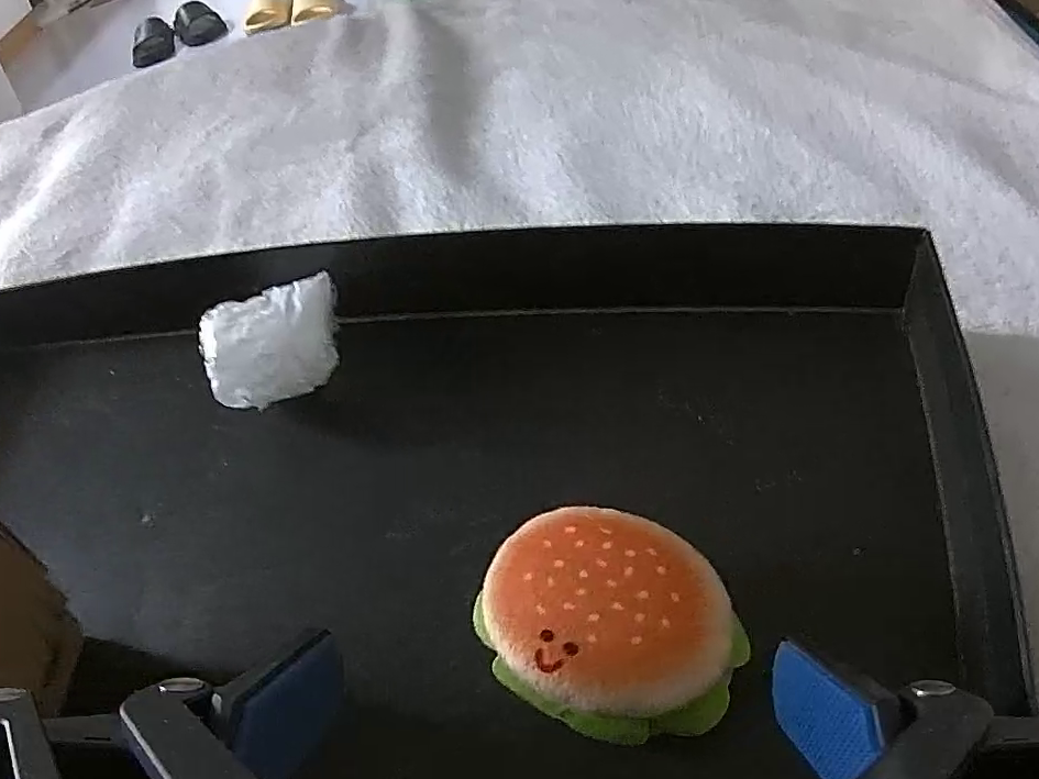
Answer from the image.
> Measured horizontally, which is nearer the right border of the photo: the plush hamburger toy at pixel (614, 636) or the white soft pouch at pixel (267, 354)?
The plush hamburger toy
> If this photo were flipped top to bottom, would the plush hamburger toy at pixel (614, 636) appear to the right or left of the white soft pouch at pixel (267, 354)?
Right
